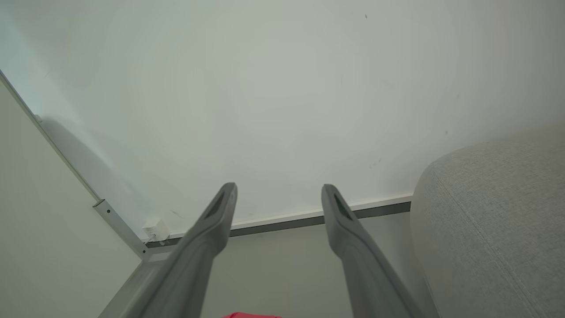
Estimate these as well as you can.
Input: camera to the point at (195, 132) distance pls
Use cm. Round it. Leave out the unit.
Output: 72
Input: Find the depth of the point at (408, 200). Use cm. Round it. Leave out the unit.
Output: 70
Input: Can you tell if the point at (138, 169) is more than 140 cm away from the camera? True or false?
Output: False
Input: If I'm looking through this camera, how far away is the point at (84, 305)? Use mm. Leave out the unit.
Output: 670
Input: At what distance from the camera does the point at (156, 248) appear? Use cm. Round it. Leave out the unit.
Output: 100
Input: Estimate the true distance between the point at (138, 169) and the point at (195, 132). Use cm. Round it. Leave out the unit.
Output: 33
